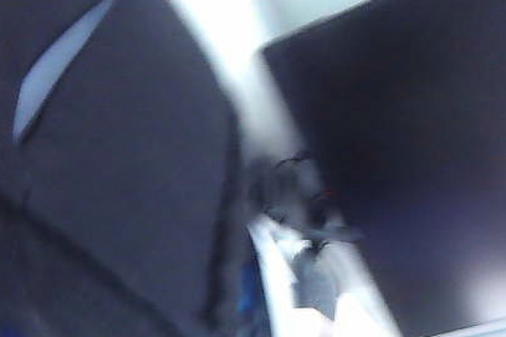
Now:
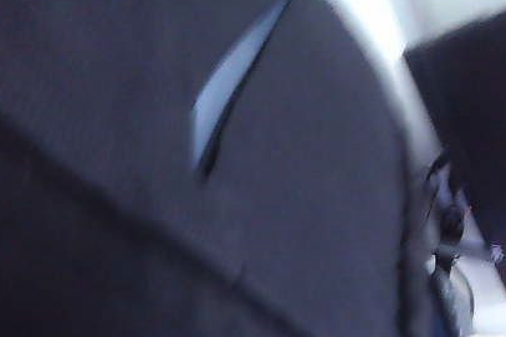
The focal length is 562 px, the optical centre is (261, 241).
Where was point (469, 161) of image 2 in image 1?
[324, 149]
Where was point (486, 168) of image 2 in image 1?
[339, 156]
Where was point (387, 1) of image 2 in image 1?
[250, 0]
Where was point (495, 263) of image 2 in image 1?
[354, 243]
